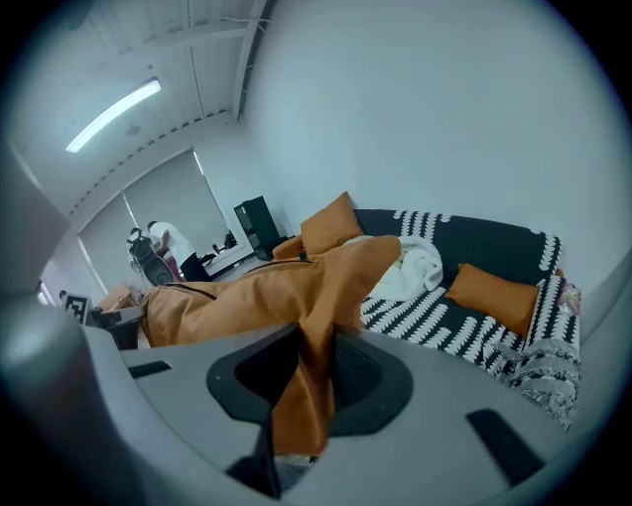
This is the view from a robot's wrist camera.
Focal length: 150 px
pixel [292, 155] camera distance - 58 in
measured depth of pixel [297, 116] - 41 in
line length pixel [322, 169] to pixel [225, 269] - 103 in
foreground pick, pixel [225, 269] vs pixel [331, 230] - pixel [331, 230]
